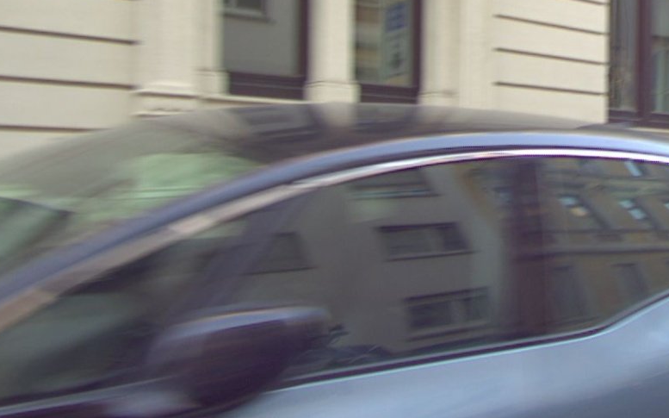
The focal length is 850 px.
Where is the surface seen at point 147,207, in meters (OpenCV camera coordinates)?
(-0.33, 0.00, 1.66)

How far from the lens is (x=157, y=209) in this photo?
158 centimetres

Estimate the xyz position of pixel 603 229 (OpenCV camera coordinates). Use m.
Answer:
(0.78, 0.06, 2.39)

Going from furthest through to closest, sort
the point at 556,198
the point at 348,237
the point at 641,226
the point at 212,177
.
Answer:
the point at 348,237 → the point at 641,226 → the point at 556,198 → the point at 212,177

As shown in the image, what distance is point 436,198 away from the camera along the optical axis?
6.68 ft

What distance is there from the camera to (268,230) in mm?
3299

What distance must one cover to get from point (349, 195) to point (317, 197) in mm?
157

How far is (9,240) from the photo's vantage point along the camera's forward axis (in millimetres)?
1635

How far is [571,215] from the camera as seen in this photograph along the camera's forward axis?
214cm

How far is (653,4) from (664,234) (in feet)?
20.5

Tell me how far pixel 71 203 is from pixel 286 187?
15.8 inches

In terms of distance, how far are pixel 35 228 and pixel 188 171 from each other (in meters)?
0.32

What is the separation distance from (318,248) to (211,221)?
53.9 inches

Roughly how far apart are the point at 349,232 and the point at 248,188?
38.3 inches

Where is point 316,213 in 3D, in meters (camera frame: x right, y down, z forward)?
(-0.03, 0.01, 1.78)

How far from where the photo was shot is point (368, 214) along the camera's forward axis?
188 cm

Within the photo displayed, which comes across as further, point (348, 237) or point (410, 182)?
point (348, 237)

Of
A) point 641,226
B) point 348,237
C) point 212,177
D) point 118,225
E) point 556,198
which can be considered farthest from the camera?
point 348,237

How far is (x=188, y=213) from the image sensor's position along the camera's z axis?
1697 millimetres

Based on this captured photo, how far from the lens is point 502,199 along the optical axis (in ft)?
6.67

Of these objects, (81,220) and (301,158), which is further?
(301,158)

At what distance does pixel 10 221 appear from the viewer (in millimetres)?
1839

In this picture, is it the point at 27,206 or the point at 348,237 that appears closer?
the point at 27,206
